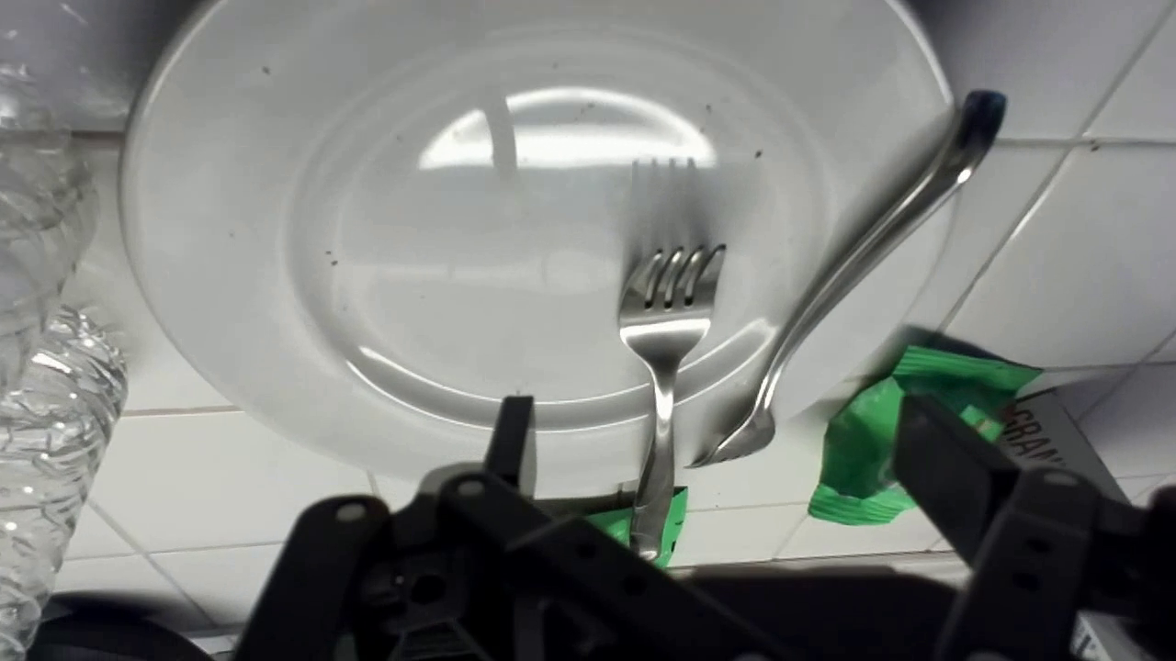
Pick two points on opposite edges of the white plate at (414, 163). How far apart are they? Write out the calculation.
Physical size ≈ 18.0 cm
Edge pixels: (127, 242), (831, 242)
Size in the image = 831 - 127 = 704 px
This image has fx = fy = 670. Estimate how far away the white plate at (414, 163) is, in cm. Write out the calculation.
Depth = focal length · physical size / size in the image = 670 · 18.0 / 704 = 17.1 cm
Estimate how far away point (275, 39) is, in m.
0.126
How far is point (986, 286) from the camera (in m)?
0.238
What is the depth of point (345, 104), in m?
0.143
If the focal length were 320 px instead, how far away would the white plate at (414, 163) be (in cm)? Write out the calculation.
Depth = focal length · physical size / size in the image = 320 · 18.0 / 704 = 8.2 cm
